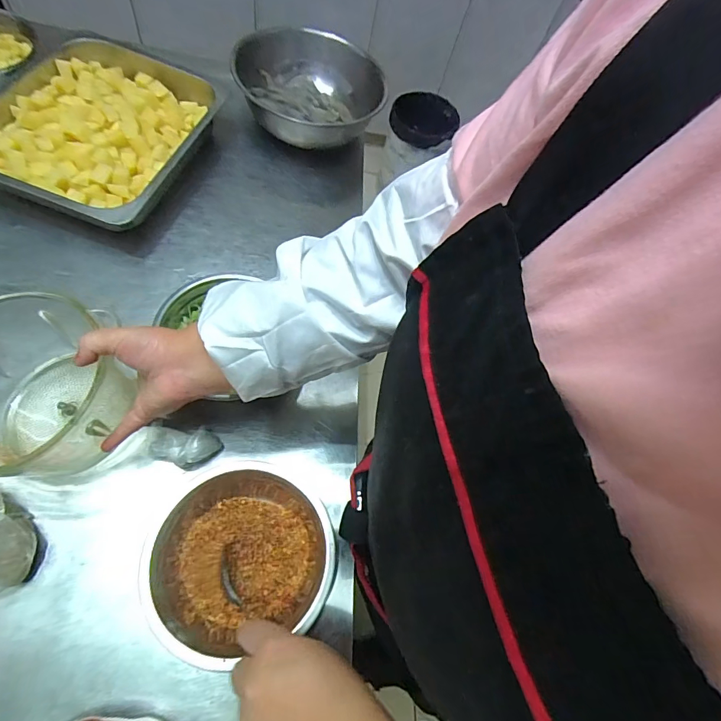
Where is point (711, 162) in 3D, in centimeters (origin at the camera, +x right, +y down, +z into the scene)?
(10.8, -6.1, 12.7)

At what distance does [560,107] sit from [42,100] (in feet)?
2.332

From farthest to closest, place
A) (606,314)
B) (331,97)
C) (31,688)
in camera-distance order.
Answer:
(331,97), (31,688), (606,314)

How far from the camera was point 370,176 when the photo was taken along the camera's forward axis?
69.71 inches

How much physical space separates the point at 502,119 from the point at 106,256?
0.541 meters

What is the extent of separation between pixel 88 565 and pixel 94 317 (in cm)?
24.7

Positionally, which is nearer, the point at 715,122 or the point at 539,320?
the point at 715,122

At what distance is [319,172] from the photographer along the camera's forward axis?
702mm

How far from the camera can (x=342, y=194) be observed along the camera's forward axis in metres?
0.702

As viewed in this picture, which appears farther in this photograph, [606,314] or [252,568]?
[252,568]

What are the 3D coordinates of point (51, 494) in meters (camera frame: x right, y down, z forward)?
(-0.319, 0.138, 0.429)

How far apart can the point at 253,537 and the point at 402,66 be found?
5.272ft

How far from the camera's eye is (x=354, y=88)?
2.471ft

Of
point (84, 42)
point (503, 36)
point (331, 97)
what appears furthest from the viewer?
point (503, 36)

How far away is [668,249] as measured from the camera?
5.48 inches

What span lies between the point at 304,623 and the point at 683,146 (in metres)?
0.422

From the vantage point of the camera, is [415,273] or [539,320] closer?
[539,320]

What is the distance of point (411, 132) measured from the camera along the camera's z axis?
1.480 meters

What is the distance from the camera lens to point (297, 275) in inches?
13.26

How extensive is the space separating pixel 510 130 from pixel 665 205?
11.1 centimetres

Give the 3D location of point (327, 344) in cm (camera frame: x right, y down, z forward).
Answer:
(-2.6, -1.3, 33.2)

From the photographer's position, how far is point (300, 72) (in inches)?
29.49

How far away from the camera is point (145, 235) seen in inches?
23.24
